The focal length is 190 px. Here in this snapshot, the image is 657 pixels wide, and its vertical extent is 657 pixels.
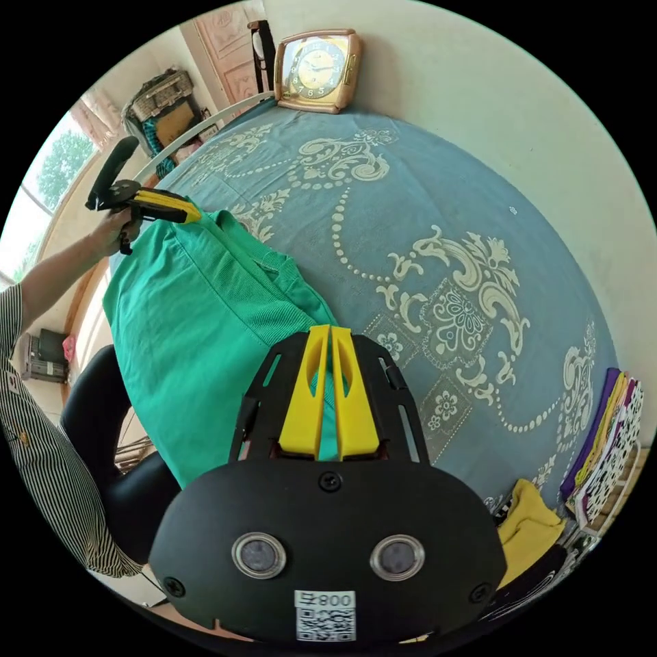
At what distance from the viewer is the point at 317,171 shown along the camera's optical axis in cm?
36.7

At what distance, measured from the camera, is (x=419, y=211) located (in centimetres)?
31.8

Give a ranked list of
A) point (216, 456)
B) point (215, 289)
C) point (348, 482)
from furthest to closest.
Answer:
point (215, 289), point (216, 456), point (348, 482)

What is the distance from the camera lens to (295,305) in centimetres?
29.0

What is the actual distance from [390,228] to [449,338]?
0.737 ft

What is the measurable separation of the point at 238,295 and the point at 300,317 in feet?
0.395

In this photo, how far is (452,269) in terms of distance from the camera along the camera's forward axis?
0.954 ft

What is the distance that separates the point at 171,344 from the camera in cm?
29.4

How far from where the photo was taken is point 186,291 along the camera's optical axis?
31.4 centimetres

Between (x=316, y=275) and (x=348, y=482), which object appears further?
(x=316, y=275)

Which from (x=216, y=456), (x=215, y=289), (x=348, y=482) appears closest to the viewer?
(x=348, y=482)

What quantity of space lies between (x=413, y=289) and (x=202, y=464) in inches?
18.11

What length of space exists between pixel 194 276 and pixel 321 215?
0.283 meters

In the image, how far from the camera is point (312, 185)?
1.177 ft

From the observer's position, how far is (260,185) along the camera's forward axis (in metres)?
0.377

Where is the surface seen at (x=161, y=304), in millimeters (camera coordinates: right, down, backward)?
(-361, -63, -317)

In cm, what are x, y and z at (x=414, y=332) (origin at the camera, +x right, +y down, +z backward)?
(13.4, -0.3, -27.9)

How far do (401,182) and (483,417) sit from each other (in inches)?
19.78

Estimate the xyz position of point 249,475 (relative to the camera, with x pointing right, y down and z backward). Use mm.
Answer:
(-23, 42, -45)

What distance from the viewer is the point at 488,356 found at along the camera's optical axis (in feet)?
0.847

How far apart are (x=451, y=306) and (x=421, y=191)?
0.900 ft

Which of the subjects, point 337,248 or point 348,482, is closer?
point 348,482
